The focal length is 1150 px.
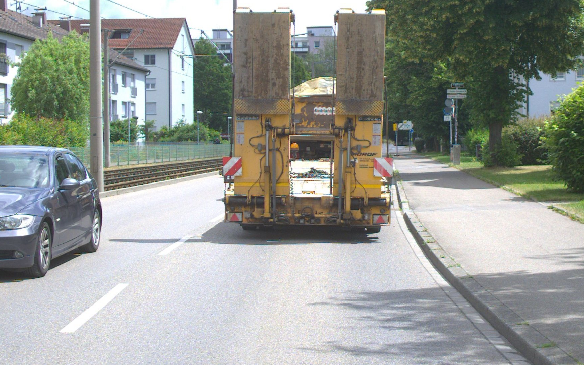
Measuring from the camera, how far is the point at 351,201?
1667 cm

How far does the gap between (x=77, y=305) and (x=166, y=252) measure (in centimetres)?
469

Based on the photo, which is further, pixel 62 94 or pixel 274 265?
pixel 62 94

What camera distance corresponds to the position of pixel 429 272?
1341cm

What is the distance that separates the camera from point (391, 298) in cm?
1113

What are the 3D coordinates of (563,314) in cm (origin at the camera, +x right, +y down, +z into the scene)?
(223, 108, 942)

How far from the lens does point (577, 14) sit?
42.8m

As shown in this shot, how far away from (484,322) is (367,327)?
3.56ft

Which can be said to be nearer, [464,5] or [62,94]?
[464,5]

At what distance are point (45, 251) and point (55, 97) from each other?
188 feet

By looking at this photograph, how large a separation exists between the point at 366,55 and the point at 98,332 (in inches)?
343

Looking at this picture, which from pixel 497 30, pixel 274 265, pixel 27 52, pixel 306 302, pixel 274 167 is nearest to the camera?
pixel 306 302

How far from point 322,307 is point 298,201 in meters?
6.58

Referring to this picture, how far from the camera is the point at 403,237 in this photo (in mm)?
17728

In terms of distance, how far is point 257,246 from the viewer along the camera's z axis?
16.4 meters

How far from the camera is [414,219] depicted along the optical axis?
849 inches

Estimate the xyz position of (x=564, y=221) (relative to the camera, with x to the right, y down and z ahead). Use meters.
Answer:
(4.51, 0.64, 18.94)

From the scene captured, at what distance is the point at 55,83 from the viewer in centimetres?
6884

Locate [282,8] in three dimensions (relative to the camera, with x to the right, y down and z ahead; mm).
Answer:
(-137, -2500, 16552)

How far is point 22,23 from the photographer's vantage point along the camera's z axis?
251 feet

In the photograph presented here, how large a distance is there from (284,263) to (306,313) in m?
3.89

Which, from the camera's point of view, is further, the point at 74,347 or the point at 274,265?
the point at 274,265

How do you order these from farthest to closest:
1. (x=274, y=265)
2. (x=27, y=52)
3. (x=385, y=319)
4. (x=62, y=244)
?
(x=27, y=52) → (x=274, y=265) → (x=62, y=244) → (x=385, y=319)
